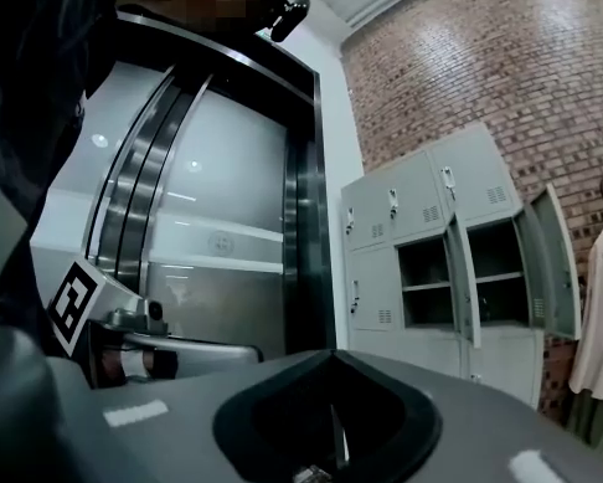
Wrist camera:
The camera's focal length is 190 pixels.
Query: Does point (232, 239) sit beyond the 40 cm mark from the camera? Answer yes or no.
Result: Yes.
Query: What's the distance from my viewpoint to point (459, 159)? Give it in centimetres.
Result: 63.8
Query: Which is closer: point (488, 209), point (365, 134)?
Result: point (488, 209)
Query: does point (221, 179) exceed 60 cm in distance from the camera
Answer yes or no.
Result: Yes.
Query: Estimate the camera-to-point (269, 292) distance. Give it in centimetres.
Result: 104.0
